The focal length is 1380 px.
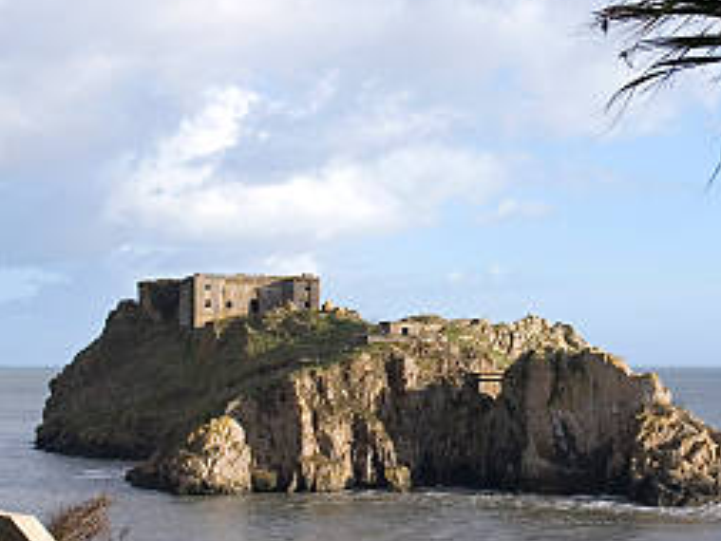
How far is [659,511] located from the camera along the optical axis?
235 feet

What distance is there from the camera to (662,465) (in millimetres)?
76859

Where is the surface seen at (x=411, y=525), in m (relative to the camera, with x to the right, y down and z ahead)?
(2.55, 12.39, 67.62)

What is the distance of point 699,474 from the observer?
75392 mm

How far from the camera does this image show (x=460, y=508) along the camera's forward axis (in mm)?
76031

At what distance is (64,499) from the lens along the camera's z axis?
246 feet

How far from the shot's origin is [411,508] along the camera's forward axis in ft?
250

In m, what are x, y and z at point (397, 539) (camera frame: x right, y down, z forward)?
(1.70, 11.95, 61.82)

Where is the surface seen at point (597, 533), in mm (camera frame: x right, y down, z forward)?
(10733, 11940, 62275)

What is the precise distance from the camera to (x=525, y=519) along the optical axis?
226 feet

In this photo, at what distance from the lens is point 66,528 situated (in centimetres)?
1944

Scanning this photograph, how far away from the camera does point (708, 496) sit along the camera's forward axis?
74699 mm
